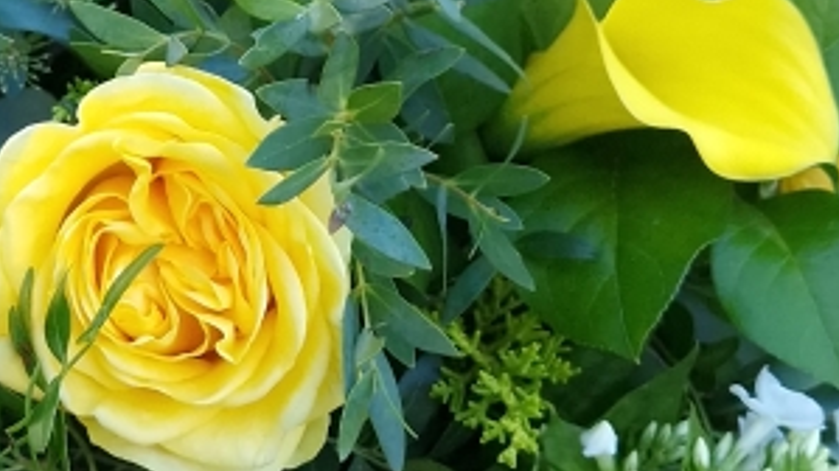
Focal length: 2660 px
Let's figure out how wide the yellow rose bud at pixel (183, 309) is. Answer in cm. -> 8.5 cm.
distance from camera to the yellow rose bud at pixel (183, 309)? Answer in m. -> 0.538 m.
